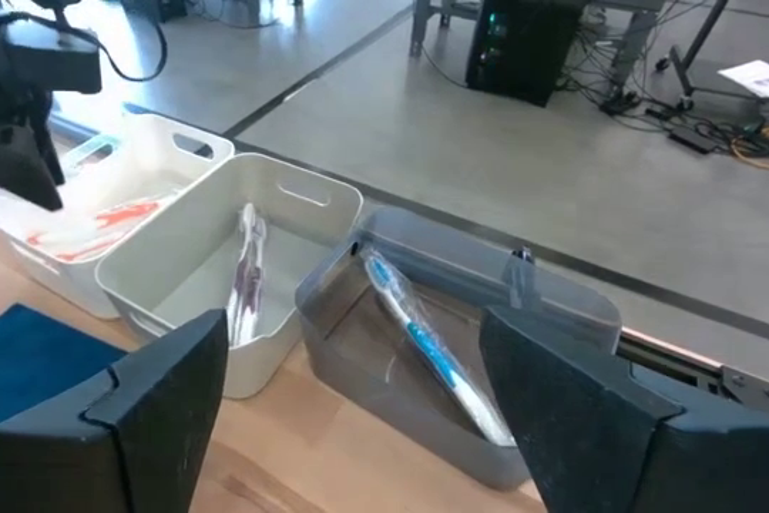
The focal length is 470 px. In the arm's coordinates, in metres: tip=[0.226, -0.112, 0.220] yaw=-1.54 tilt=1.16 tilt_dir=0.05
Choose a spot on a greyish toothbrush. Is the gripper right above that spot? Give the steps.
Greyish toothbrush: pixel (248, 278)
Going straight down, the gripper lands: below the picture
Gap right in the picture ~ -0.083 m
Gap up in the picture ~ 0.214 m
Picture right, in the arm's axes = (cos(yaw), sin(yaw)) = (cos(-1.54), sin(-1.54)) = (0.031, -1.000)
Picture up, in the arm's axes = (-sin(yaw), cos(yaw)) = (1.000, 0.031)
Move = gap right * picture right + gap up * picture up = -0.083 * (0.031, -1.000) + 0.214 * (1.000, 0.031) = (0.211, 0.090) m
New position = tip + move = (0.226, -0.112) + (0.211, 0.090) = (0.437, -0.022) m
Length of the move = sqrt(0.211**2 + 0.090**2) = 0.229 m
Lined up (within 0.02 m)? 0.229 >= 0.02, so no
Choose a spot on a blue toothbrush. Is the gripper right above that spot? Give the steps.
Blue toothbrush: pixel (423, 342)
Going straight down, the gripper lands: below the picture
Gap right in the picture ~ 0.059 m
Gap up in the picture ~ 0.141 m
Picture right, in the arm's axes = (cos(yaw), sin(yaw)) = (cos(-1.54), sin(-1.54)) = (0.031, -1.000)
Picture up, in the arm's axes = (-sin(yaw), cos(yaw)) = (1.000, 0.031)
Move = gap right * picture right + gap up * picture up = 0.059 * (0.031, -1.000) + 0.141 * (1.000, 0.031) = (0.143, -0.055) m
New position = tip + move = (0.226, -0.112) + (0.143, -0.055) = (0.369, -0.167) m
Length of the move = sqrt(0.143**2 + (-0.055)**2) = 0.153 m
Lined up (within 0.02 m)? 0.153 >= 0.02, so no
